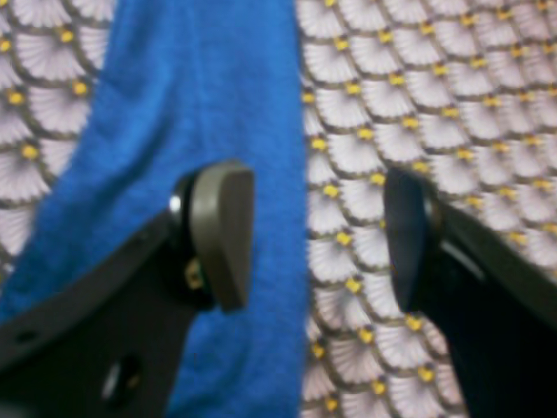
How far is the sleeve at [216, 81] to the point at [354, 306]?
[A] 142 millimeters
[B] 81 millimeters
A
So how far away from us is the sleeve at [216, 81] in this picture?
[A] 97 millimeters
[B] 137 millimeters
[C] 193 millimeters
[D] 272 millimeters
C
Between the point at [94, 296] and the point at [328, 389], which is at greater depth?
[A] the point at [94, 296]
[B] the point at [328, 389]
B
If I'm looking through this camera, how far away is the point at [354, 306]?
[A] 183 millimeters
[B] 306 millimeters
A
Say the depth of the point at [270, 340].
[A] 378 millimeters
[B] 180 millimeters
B
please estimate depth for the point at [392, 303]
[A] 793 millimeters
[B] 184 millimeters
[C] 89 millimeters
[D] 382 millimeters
B
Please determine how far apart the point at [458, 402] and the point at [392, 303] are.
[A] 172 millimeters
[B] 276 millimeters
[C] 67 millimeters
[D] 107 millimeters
C
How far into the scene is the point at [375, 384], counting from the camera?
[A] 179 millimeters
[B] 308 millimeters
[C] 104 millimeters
A
